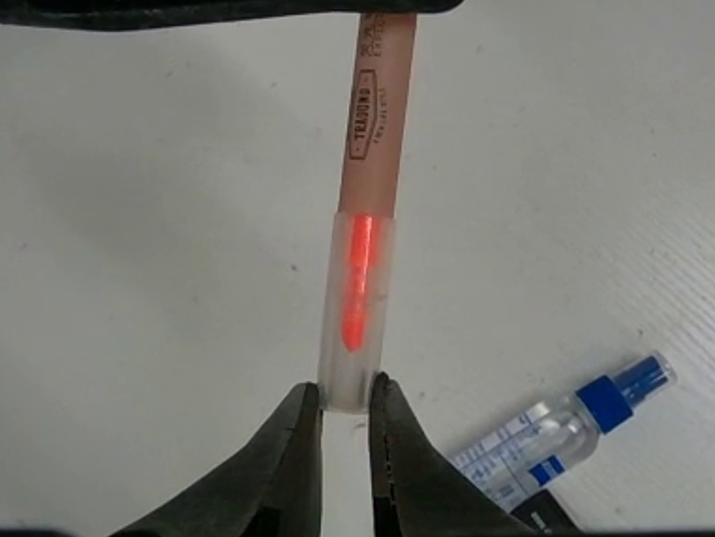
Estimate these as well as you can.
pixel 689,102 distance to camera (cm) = 35.5
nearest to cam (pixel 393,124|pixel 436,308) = pixel 393,124
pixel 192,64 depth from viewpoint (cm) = 42.3
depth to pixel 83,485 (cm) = 39.2
